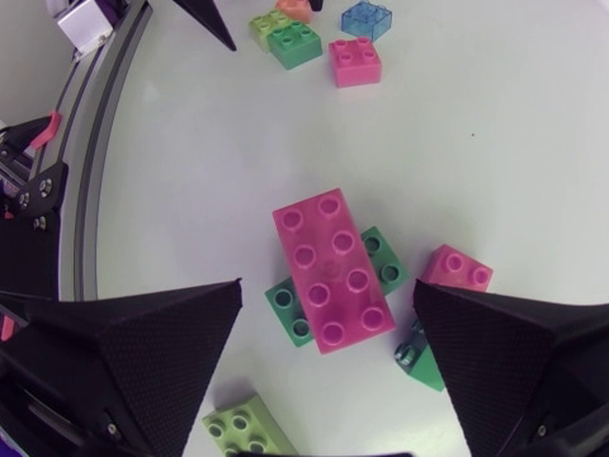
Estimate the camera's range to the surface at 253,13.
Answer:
22.8 centimetres
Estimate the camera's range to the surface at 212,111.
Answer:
19.5 centimetres
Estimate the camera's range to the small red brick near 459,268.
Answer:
12.2 centimetres
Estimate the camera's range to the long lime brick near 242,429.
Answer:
11.5 centimetres
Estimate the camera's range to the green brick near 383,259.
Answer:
13.0 centimetres
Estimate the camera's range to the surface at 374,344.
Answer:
13.9 centimetres
